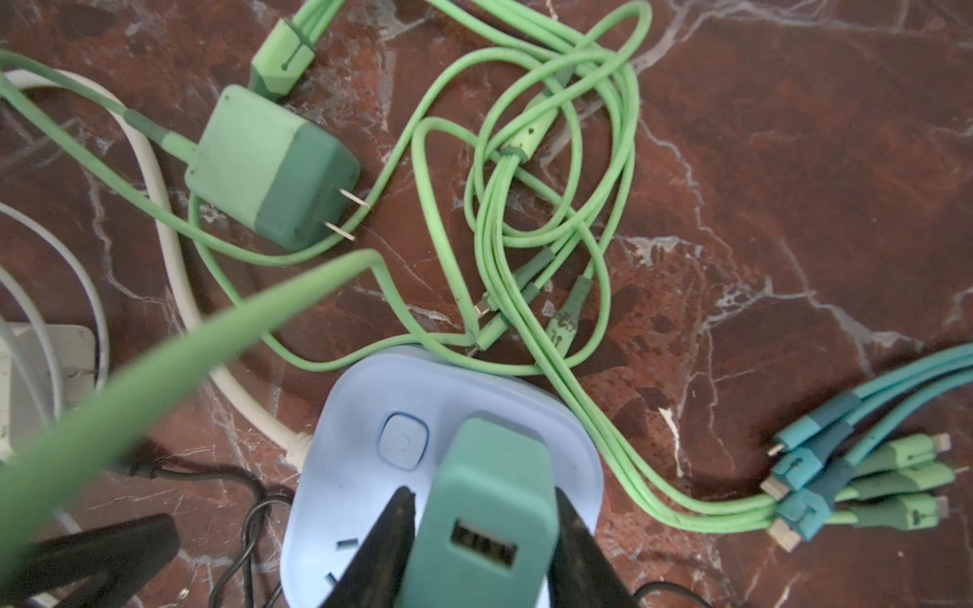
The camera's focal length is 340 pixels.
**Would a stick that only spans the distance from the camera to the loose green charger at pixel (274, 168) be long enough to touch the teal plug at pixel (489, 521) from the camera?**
Yes

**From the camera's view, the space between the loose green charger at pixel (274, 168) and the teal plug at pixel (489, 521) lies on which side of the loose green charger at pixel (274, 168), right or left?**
Right

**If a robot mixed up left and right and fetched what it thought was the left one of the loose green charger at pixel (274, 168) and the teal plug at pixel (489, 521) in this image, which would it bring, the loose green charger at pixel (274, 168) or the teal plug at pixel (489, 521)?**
The teal plug

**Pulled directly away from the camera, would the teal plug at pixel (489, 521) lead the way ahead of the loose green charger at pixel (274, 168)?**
No

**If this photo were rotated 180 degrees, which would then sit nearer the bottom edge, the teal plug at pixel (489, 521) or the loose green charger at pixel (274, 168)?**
The loose green charger

